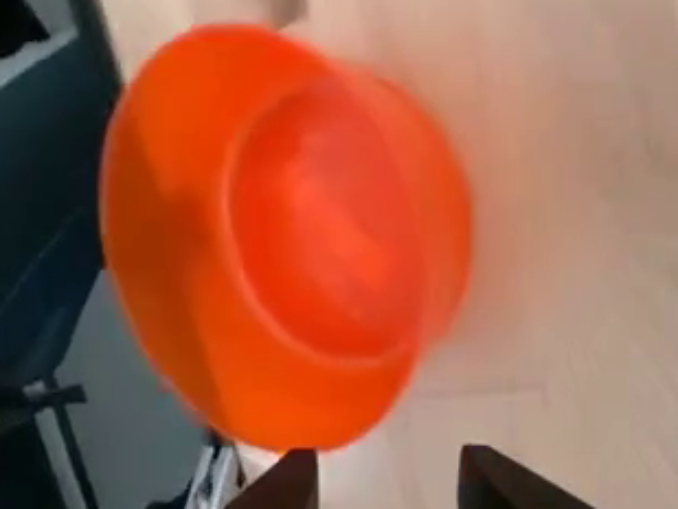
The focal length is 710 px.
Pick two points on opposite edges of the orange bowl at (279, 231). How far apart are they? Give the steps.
Actual span: about 11.0 cm
Opposite edges: (103, 164), (450, 324)
Apparent span = sqrt((450 - 103)^2 + (324 - 164)^2) = 382 px
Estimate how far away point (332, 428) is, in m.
0.207
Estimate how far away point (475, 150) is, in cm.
18.6
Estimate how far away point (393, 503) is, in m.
0.243
